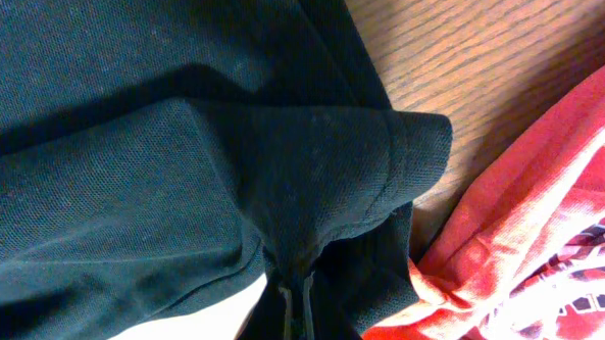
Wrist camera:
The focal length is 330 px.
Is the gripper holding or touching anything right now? Yes, its dark tips at the bottom edge appear to be pinching a bunched-up part of the dark cloth.
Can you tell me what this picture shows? A close-up of a rumpled dark blue-green cloth on a wood-grain surface, with a red patterned cloth to the right and dark gripper tips at the bottom edge.
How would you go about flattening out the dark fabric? Hold it gently by an edge or corner, lift it to let the folds fall open, then lay it down and smooth it out.
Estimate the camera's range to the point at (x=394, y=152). 10.3 centimetres
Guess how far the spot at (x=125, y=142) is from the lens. 11.6 centimetres
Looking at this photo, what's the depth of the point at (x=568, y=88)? 14.1 centimetres
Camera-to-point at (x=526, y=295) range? 18.3 centimetres
